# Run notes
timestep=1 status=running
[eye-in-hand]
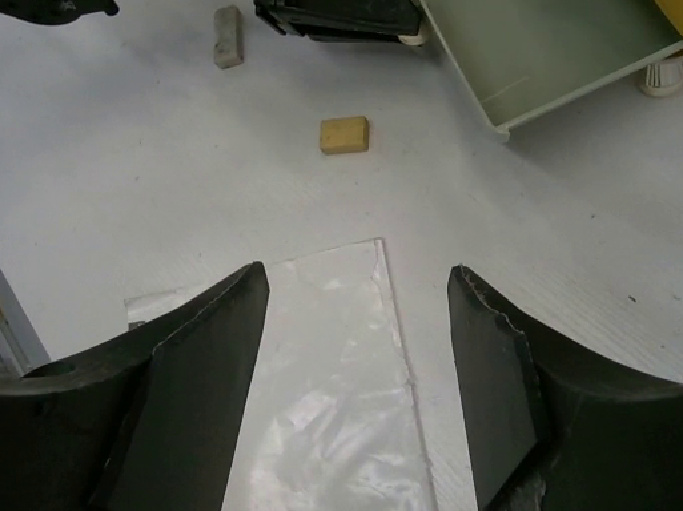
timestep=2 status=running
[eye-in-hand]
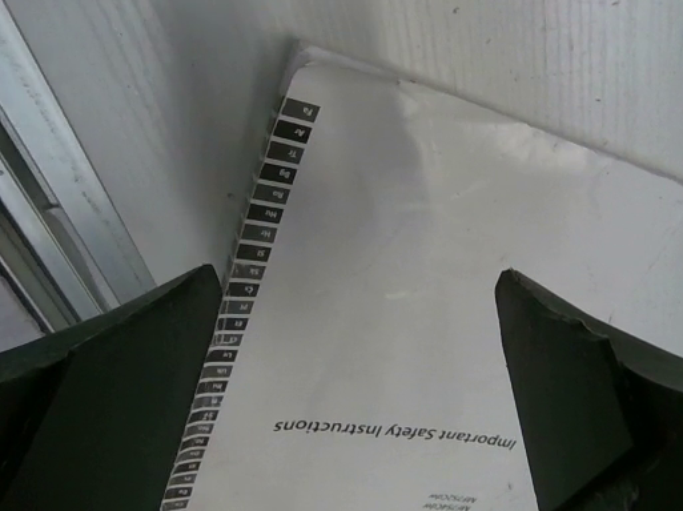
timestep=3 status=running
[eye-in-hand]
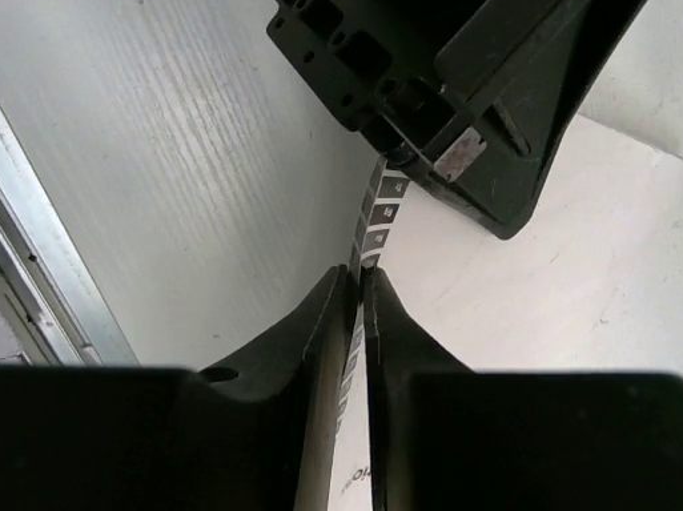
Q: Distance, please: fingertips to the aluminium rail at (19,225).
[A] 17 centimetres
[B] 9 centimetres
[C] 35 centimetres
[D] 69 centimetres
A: A
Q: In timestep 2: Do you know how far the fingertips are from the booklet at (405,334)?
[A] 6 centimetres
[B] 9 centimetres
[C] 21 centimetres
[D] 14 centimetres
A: B
